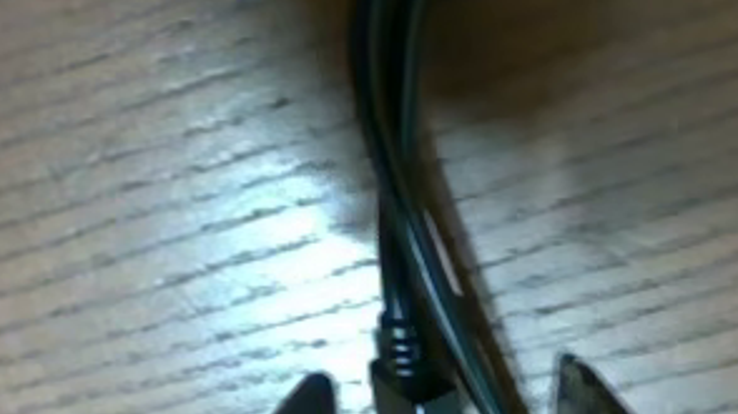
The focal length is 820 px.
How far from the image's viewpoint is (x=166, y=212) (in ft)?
0.383

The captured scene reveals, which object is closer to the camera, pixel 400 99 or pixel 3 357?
pixel 400 99

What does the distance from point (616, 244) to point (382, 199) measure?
0.110ft

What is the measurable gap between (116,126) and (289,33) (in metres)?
0.027

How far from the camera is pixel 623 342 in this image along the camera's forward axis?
0.391ft

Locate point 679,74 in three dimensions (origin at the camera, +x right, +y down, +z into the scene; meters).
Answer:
(0.040, -0.017, 0.101)

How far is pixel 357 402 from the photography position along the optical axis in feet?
0.422

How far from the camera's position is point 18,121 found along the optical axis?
0.113 m

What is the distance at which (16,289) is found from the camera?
0.125 metres

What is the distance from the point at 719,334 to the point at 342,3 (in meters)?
0.072

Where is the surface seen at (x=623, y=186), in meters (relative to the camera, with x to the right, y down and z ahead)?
(0.035, -0.003, 0.108)

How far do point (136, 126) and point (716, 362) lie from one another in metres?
0.090

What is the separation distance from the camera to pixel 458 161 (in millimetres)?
109

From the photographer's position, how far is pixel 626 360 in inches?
4.75

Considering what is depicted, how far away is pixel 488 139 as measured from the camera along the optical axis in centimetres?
10.7

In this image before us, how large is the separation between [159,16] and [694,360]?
0.295 feet

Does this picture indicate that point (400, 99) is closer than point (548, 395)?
Yes

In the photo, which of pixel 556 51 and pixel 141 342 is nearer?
pixel 556 51

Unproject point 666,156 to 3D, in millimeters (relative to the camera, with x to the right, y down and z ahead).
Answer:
(40, -7, 106)

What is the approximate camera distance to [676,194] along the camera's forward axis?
0.355ft
